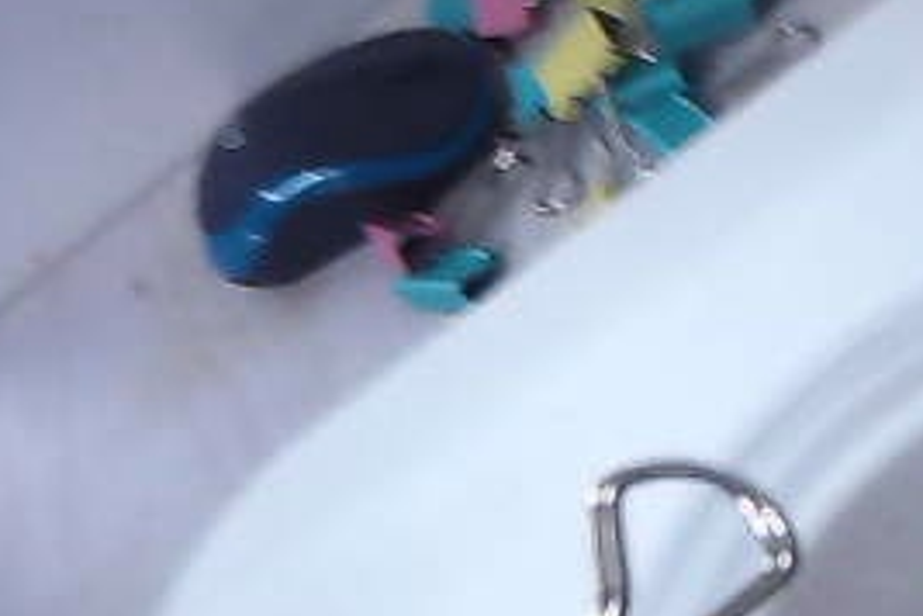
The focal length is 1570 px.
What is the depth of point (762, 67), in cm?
38.9
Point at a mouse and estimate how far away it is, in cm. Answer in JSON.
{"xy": [361, 140], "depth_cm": 42.1}
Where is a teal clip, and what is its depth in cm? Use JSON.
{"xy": [437, 282], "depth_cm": 40.4}
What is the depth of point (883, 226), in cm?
26.1
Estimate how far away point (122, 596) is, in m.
0.423
